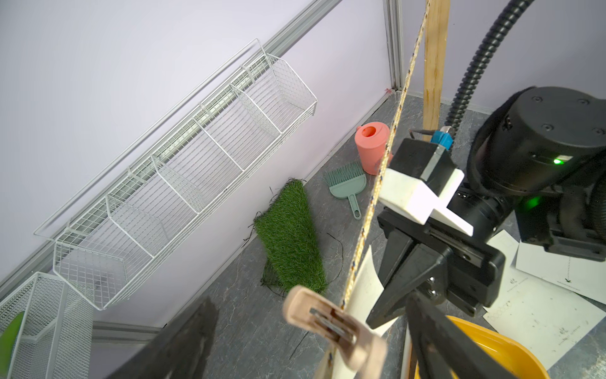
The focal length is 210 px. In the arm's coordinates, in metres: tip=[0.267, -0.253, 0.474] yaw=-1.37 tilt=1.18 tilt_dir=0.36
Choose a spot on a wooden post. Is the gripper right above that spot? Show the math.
Wooden post: at (436, 30)
Spot straight below the gripper: (393, 355)
Error right in the picture ≈ 0.171 m
Error up in the picture ≈ 0.319 m
Picture right, in the arm's axes = (cos(yaw), sin(yaw)) = (cos(-1.37), sin(-1.37)) = (0.199, -0.980)
Picture up, in the arm's axes = (-sin(yaw), cos(yaw)) = (0.980, 0.199)
Move = error right × picture right + error up × picture up = 0.171 × (0.199, -0.980) + 0.319 × (0.980, 0.199) = (0.347, -0.104) m
New position = tip + move = (0.267, -0.253) + (0.347, -0.104) = (0.614, -0.357) m
Distance to move = √(0.347² + (-0.104)²) = 0.362 m
Lined up (within 0.02 m)? 0.362 ≥ 0.02, so no
